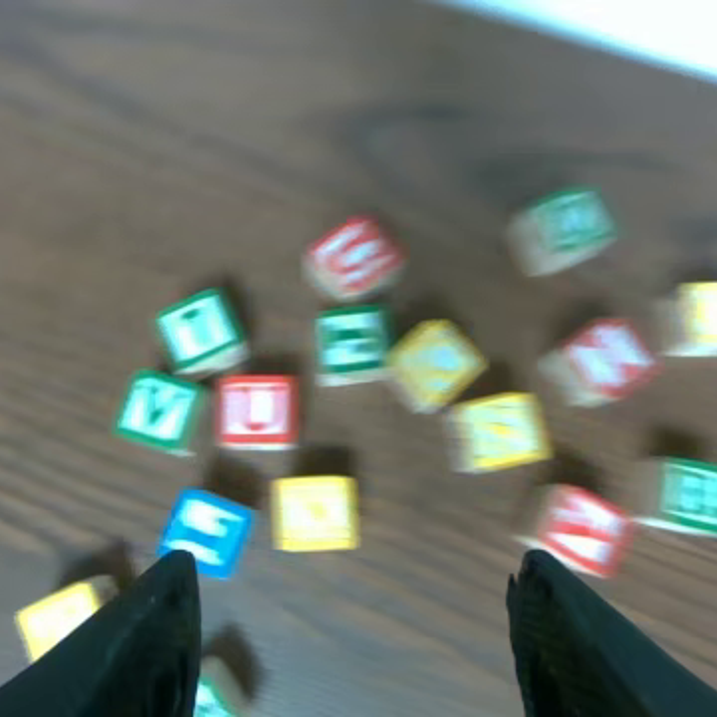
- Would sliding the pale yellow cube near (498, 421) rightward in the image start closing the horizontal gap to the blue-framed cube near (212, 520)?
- No
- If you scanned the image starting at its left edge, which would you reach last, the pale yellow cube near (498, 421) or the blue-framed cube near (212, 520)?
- The pale yellow cube
